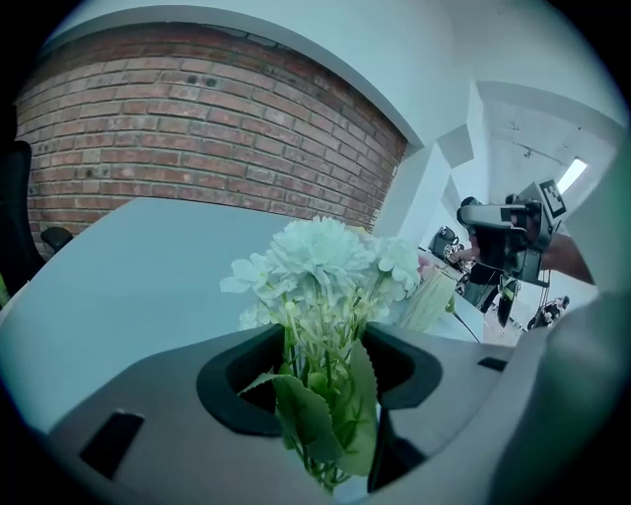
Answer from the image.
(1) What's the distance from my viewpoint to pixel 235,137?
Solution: 41.8 cm
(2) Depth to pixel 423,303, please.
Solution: 18.7 cm
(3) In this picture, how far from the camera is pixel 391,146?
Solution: 74.1 cm
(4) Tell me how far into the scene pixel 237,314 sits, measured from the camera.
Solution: 16.7 cm
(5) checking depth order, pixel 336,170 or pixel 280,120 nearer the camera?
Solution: pixel 280,120
